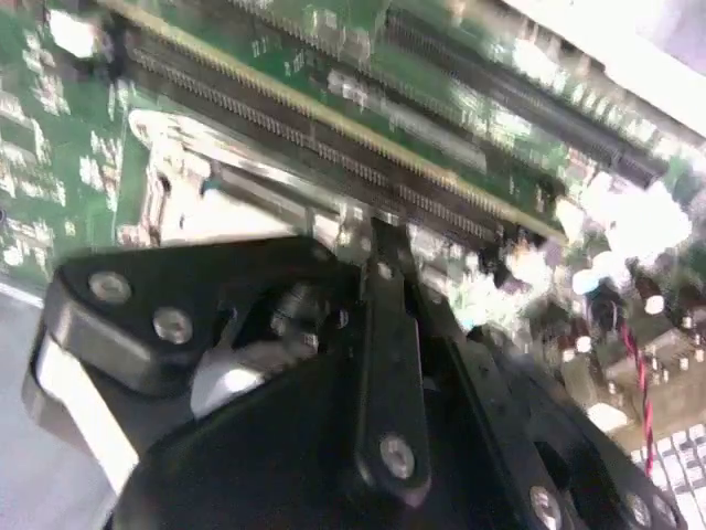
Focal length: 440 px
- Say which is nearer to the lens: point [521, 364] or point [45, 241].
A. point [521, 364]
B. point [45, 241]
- A.
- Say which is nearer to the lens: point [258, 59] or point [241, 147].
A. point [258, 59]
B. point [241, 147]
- A.
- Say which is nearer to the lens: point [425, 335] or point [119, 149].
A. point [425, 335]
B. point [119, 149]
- A.
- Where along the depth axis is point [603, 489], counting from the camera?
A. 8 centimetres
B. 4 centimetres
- A.
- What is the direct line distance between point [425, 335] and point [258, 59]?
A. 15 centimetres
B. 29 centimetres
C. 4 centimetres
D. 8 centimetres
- D.
